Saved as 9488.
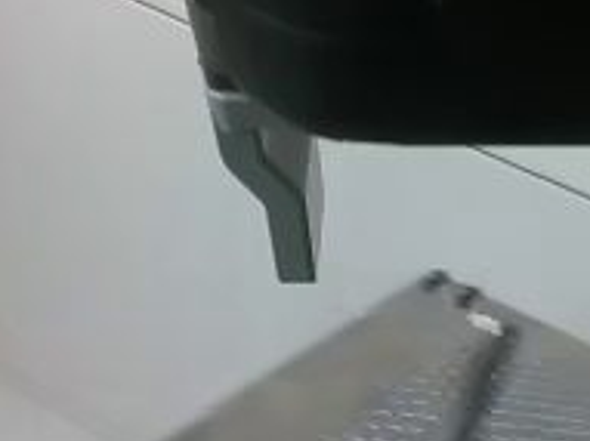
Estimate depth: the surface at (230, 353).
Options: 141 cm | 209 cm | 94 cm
141 cm
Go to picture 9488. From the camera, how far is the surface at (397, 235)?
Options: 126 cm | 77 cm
126 cm
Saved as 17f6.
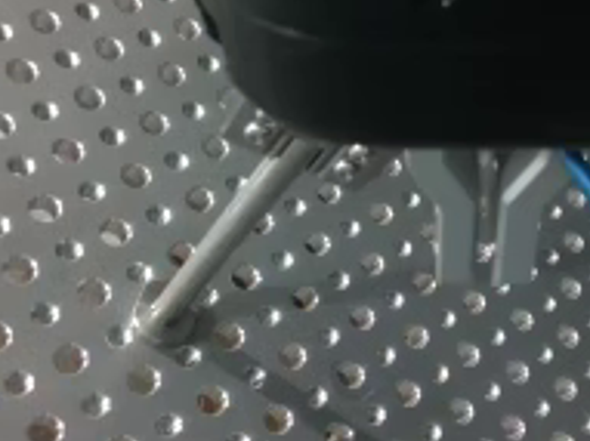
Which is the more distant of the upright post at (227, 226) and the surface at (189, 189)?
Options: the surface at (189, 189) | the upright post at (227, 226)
the surface at (189, 189)
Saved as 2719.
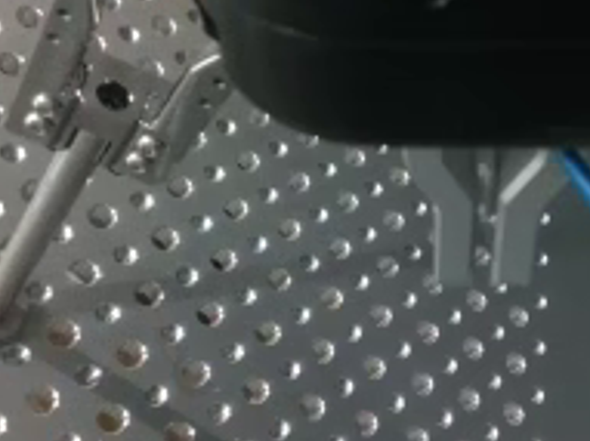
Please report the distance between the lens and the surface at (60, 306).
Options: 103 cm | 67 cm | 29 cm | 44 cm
29 cm
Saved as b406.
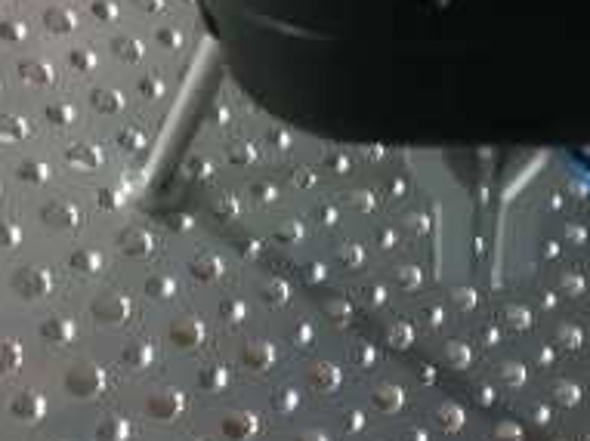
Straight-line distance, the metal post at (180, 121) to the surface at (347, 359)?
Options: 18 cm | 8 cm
8 cm
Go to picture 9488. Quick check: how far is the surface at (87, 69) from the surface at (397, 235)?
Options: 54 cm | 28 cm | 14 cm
54 cm
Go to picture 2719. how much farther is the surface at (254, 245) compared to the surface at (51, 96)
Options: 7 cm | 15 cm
15 cm
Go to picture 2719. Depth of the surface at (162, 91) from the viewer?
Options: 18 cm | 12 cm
18 cm
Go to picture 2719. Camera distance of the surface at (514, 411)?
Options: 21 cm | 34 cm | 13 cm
34 cm
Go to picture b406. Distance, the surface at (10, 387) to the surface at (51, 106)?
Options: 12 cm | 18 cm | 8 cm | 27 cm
8 cm
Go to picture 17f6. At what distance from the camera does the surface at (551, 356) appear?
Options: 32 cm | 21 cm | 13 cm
32 cm
